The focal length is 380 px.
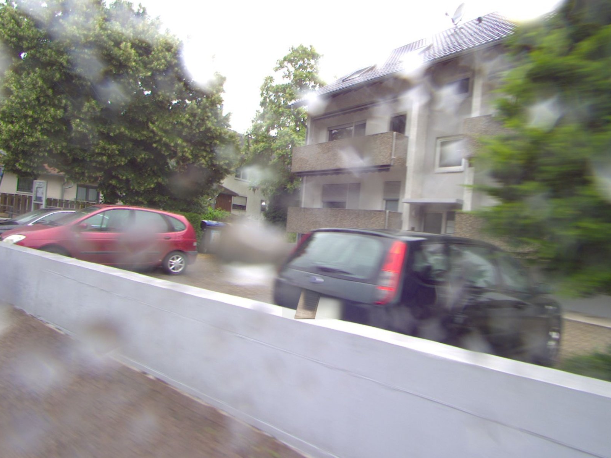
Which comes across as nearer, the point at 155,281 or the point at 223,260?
the point at 155,281

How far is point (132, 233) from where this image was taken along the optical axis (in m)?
8.90

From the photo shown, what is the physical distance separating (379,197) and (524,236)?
13659 mm

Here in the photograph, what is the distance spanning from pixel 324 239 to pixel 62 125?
11.2 meters

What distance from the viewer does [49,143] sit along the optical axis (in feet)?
42.1

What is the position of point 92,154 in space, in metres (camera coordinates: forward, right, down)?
(13.86, -7.48, -2.53)

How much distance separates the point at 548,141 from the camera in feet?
7.05

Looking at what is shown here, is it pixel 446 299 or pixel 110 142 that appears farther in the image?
pixel 110 142

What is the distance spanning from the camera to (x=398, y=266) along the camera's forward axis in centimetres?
290

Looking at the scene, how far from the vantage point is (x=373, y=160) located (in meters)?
14.1

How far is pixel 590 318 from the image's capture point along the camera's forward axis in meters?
9.24

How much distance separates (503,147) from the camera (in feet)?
8.49

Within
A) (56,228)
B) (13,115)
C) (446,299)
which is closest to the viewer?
(446,299)

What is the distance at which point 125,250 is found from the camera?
28.9 ft

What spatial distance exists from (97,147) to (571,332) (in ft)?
48.6

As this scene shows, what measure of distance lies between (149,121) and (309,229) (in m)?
7.59

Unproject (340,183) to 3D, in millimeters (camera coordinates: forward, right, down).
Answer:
(17789, 1694, -2066)

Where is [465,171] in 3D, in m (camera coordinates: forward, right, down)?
(12.85, 5.57, -1.94)

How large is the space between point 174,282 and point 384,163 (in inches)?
330

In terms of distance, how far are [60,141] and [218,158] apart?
207 inches

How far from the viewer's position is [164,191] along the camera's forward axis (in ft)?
58.1

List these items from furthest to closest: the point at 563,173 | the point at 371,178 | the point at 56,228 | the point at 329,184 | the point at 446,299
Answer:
the point at 329,184, the point at 371,178, the point at 56,228, the point at 446,299, the point at 563,173

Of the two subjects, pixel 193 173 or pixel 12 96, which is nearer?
pixel 12 96
